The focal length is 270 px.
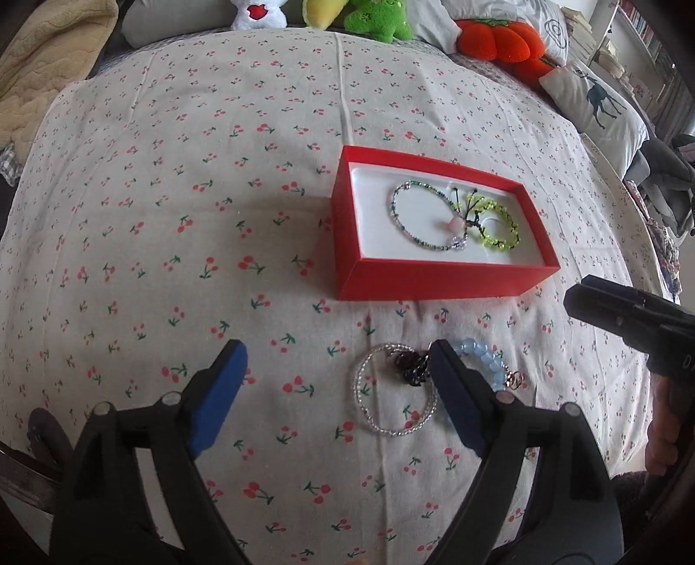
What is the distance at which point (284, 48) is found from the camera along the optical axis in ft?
0.914

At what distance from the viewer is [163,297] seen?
15.5 centimetres

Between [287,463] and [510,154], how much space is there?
1.508 ft

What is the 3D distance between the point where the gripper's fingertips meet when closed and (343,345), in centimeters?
3.7

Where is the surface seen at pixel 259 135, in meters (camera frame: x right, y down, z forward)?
(-0.075, -0.134, 0.228)

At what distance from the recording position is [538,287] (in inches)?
8.39

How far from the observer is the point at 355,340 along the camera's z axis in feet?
0.553

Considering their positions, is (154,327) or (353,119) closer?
(154,327)

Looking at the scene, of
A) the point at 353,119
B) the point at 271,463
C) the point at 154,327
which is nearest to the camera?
the point at 271,463

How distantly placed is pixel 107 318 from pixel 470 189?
306mm

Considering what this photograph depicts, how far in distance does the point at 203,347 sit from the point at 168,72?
0.383 metres

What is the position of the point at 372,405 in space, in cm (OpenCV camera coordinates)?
(2.3, 8.2, 15.3)

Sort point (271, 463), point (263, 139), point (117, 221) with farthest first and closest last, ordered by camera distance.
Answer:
1. point (263, 139)
2. point (117, 221)
3. point (271, 463)

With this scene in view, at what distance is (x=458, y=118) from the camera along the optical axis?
30.7 cm

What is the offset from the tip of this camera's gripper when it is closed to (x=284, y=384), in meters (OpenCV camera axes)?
(-0.031, 0.032, 0.019)

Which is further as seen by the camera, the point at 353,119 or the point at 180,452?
the point at 353,119

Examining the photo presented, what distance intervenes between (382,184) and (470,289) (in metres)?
0.101

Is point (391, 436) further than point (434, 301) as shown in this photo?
No

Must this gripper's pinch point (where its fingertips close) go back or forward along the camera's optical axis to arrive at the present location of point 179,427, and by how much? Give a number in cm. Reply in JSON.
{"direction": "back", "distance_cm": 7.3}

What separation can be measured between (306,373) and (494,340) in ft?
0.494

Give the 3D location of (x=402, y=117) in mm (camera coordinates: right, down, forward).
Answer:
(81, -190, 277)

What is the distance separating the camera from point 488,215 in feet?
0.645

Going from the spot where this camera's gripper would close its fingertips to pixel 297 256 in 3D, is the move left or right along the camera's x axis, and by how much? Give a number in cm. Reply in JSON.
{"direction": "left", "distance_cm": 2.6}

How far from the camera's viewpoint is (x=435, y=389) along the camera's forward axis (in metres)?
0.164

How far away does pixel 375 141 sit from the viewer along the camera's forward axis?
24.9 cm

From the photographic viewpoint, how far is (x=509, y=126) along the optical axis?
1.112 ft

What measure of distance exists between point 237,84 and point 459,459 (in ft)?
1.454
